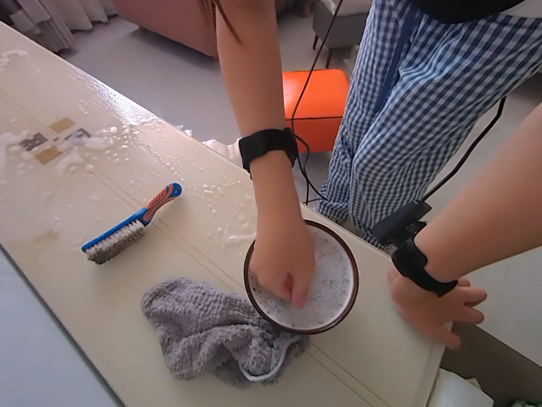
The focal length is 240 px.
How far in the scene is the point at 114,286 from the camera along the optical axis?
344mm

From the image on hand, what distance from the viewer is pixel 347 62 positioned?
1.630m

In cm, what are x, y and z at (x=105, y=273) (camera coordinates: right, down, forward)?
(-24.0, 10.1, 34.7)

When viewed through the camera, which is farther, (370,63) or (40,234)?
(370,63)

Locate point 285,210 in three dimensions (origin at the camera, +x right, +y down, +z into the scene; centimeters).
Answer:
(1.4, 0.7, 22.6)

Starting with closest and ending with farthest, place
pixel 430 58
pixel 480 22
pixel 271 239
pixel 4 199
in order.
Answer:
pixel 271 239
pixel 480 22
pixel 430 58
pixel 4 199

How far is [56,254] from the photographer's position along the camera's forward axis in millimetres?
354

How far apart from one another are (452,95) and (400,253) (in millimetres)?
249

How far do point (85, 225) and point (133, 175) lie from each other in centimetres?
11.2

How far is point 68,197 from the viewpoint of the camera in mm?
417

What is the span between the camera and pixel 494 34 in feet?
0.942

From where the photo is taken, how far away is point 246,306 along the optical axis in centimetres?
29.1

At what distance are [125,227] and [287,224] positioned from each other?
0.847 ft

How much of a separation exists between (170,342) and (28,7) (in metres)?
2.108

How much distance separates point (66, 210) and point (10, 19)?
172.0 cm

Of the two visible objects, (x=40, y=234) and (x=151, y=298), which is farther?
(x=40, y=234)

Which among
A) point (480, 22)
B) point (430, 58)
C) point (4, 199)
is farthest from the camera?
point (4, 199)

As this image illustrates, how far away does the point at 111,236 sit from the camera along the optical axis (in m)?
0.342

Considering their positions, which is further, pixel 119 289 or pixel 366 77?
pixel 366 77

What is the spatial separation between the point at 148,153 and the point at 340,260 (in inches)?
15.95

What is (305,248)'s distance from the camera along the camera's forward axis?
0.230 meters

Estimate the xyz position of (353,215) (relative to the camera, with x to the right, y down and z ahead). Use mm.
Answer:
(241, 34, 698)

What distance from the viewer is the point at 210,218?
0.392 metres
